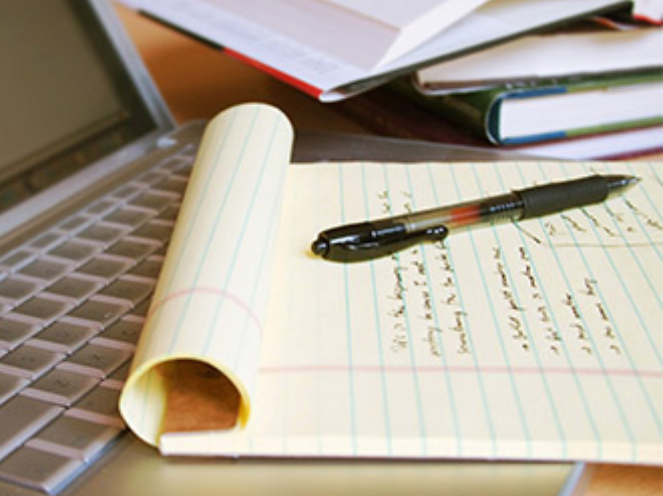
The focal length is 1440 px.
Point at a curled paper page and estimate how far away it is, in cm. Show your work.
Pixel: (213, 282)
Endpoints: (157, 442), (262, 105)
Apparent span = √((262 − 157)² + (442 − 105)²) = 353 px
Physical span ≈ 12.0 cm
Distance from the camera = focal length × physical span ÷ apparent span = 1440 × 12.0 ÷ 353 = 49.0 cm
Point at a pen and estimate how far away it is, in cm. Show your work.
Pixel: (461, 215)
Endpoints: (312, 252), (637, 179)
Apparent span = √((637 − 312)² + (252 − 179)²) = 333 px
Physical span ≈ 12.8 cm
Distance from the camera = focal length × physical span ÷ apparent span = 1440 × 12.8 ÷ 333 = 55.4 cm
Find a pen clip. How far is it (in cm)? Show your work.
Pixel: (376, 243)
Endpoints: (316, 254), (449, 233)
Apparent span = √((449 − 316)² + (254 − 233)²) = 135 px
Physical span ≈ 5.0 cm
Distance from the camera = focal length × physical span ÷ apparent span = 1440 × 5.0 ÷ 135 = 53.3 cm
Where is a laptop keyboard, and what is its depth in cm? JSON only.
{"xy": [11, 348], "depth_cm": 53.3}
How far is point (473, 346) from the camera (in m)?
0.49
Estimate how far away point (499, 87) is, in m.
0.67
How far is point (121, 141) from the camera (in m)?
0.73
